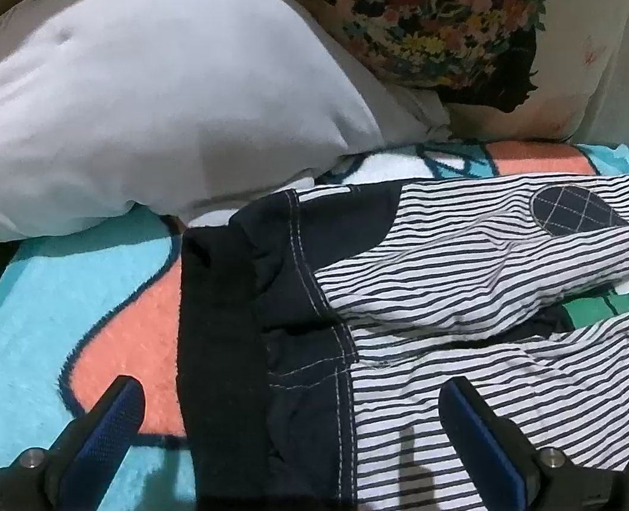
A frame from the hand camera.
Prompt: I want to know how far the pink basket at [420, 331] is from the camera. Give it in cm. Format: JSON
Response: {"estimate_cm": null}

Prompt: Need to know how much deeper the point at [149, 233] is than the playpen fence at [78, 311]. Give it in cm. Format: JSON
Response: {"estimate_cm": null}

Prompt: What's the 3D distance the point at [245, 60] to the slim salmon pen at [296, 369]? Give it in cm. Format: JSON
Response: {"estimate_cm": null}

